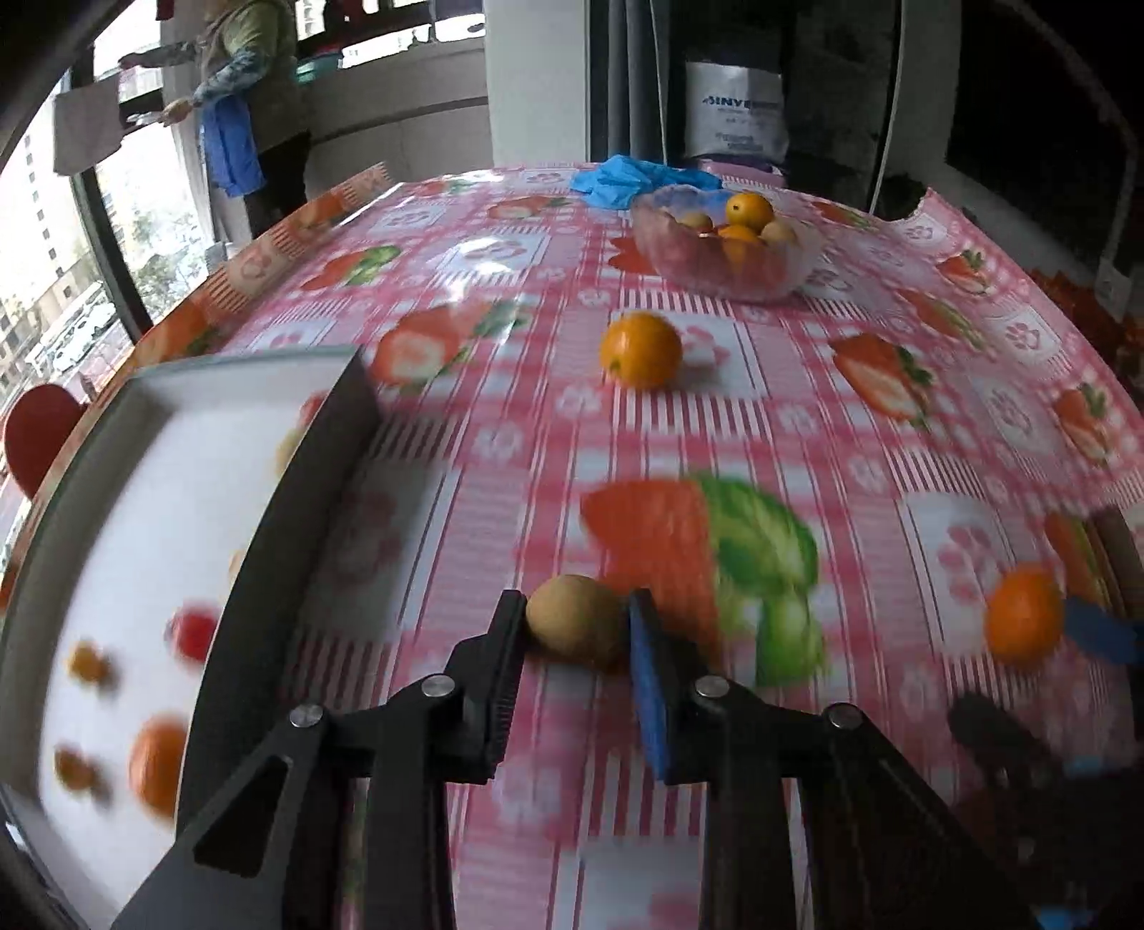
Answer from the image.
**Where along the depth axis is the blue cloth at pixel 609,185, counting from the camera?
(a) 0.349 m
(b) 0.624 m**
a

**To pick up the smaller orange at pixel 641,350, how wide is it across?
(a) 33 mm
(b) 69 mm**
a

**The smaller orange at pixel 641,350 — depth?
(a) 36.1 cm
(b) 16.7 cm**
b

